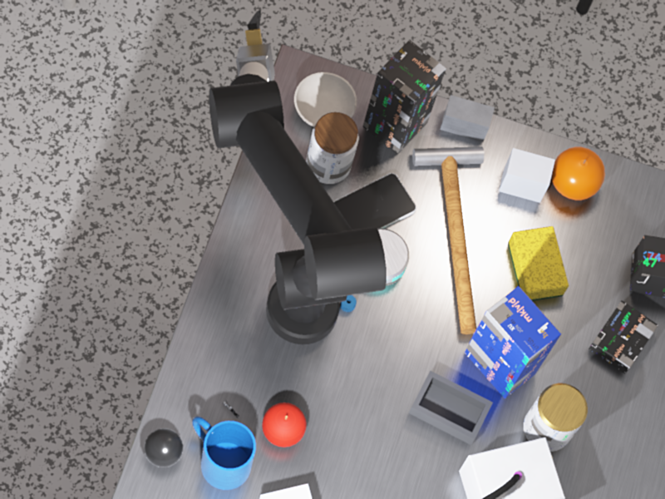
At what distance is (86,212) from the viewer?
3822 millimetres

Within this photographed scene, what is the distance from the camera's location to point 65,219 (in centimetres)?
381.1

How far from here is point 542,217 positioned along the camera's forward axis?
115.86 inches

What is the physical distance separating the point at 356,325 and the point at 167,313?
98.8 centimetres

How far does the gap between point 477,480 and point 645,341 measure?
37.1 cm

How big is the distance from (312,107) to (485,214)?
32.2 centimetres

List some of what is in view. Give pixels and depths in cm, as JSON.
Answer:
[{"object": "block", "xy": [467, 118], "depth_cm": 293.7}, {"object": "ball", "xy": [163, 447], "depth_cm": 267.8}]

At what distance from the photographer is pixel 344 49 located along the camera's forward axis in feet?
13.224

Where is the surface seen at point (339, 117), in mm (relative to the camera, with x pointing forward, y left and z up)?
(2836, -11, 200)

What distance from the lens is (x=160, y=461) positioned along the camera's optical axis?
2.683 metres

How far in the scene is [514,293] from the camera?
2.689 metres

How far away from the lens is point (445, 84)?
4.024 meters

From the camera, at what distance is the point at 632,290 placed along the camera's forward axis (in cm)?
290.3

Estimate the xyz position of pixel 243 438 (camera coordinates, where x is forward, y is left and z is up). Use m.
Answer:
(2.699, 0.129, -0.273)

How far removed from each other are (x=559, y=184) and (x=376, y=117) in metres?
0.302

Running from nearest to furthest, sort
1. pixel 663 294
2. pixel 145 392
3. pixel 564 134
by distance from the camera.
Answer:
pixel 663 294, pixel 145 392, pixel 564 134

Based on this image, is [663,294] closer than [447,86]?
Yes

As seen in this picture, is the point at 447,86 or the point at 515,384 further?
the point at 447,86
